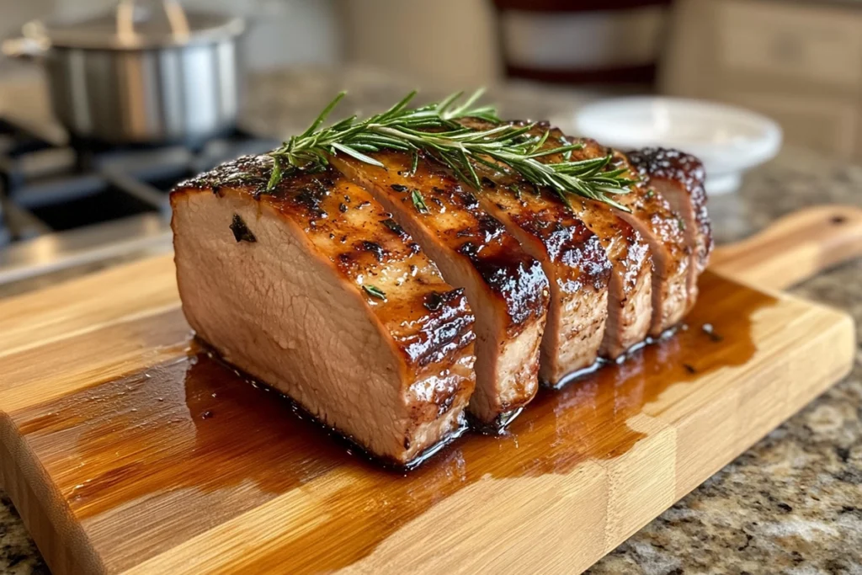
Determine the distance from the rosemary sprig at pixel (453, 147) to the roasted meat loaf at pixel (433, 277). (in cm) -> 6.2 cm
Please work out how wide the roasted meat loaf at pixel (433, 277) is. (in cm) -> 10.9 cm
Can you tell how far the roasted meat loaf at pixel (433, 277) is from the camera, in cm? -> 41.8 cm
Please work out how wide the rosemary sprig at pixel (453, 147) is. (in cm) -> 4.1 cm
